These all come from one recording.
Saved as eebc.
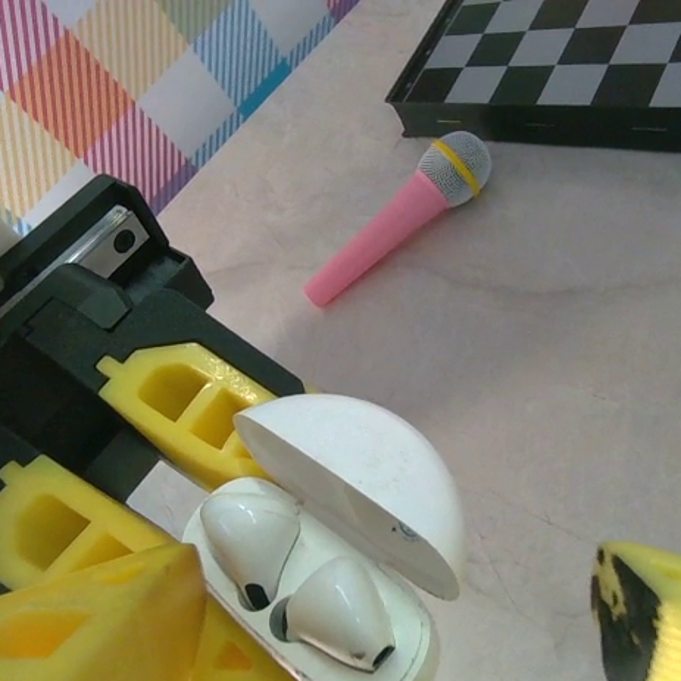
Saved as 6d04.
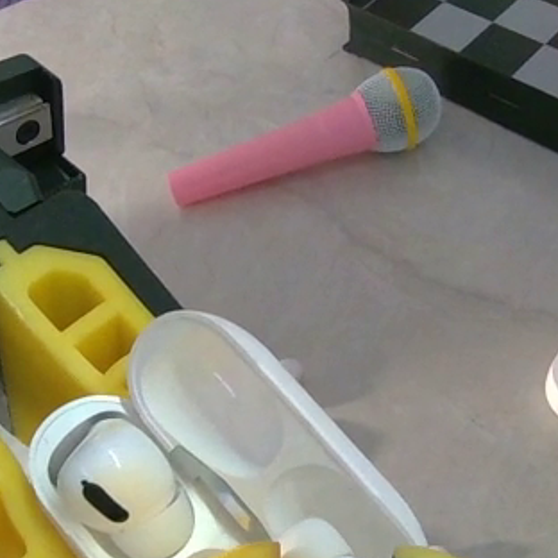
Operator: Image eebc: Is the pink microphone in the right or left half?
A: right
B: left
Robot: A
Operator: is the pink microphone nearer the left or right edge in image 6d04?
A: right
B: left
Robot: A
